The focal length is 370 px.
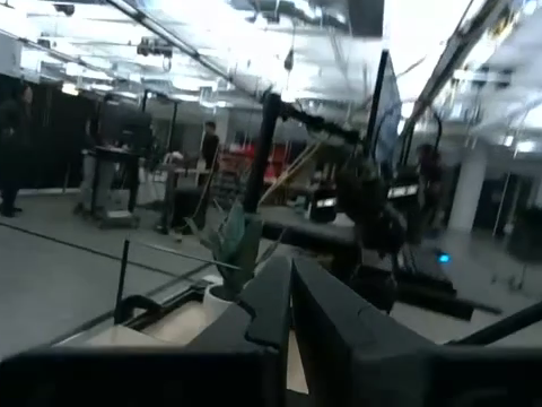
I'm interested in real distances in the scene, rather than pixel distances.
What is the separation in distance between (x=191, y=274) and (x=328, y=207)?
269.9 cm

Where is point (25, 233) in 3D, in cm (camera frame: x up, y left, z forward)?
(-29.4, 241.9, 348.2)

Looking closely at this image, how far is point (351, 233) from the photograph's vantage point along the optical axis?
1049 mm

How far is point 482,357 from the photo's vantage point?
0.116 ft

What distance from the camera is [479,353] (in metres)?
0.035

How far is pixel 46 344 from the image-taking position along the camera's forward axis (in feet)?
6.201

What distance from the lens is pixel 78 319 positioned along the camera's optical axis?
2175 mm

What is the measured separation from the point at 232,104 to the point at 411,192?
451.2 centimetres

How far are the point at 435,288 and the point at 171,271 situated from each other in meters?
2.517

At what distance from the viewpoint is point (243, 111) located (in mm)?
4897

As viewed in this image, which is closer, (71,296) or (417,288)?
(417,288)

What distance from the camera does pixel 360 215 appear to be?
57.4cm

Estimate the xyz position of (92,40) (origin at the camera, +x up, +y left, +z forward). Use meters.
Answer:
(2.103, 2.310, 4.615)

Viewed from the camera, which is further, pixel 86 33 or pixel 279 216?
pixel 86 33

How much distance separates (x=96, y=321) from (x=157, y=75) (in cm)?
357.9

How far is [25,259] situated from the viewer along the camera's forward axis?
289.8 cm

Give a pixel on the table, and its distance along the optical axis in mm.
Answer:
[184, 323], 658 mm

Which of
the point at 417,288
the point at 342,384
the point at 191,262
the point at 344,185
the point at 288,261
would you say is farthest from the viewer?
the point at 191,262
